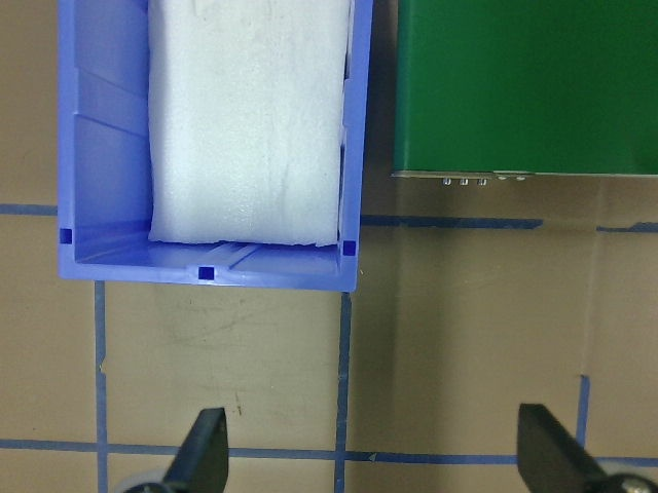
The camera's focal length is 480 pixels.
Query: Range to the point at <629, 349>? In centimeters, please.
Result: Around 46.6 centimeters.
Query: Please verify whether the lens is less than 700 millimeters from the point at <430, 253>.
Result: yes
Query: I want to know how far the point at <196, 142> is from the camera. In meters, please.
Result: About 0.414 meters.
